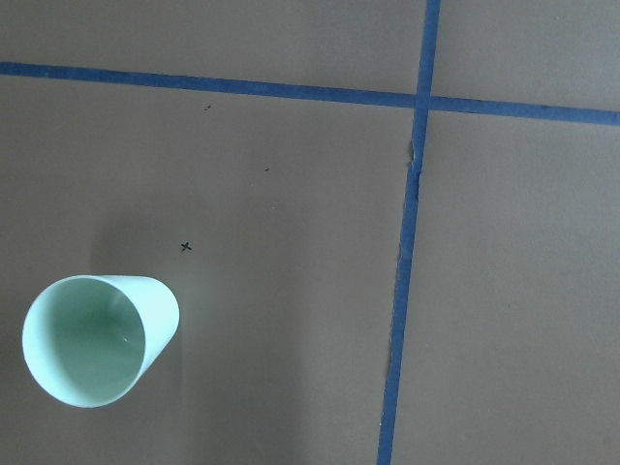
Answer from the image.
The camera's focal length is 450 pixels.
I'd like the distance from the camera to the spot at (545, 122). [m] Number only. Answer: 0.325
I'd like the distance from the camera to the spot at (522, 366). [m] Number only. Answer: 0.329
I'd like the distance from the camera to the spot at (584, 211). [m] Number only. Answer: 0.325
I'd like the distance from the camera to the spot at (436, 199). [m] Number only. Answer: 0.330
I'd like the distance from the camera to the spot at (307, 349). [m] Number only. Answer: 0.337
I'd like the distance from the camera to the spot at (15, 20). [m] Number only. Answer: 0.344
